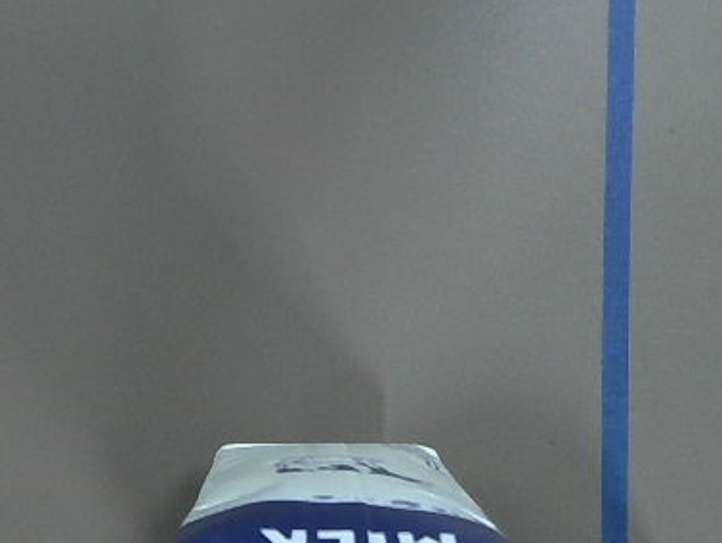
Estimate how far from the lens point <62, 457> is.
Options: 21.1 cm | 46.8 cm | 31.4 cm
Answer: 31.4 cm
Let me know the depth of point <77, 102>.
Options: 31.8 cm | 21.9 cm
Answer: 31.8 cm
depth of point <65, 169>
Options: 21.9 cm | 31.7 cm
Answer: 31.7 cm
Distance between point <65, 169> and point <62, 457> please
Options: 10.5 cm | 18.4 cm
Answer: 10.5 cm
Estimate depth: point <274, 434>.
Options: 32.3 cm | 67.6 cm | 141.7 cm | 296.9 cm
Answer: 32.3 cm
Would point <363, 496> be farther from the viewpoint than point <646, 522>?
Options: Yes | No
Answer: No
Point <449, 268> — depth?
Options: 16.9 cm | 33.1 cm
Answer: 33.1 cm
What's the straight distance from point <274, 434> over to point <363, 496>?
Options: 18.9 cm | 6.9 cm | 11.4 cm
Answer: 11.4 cm
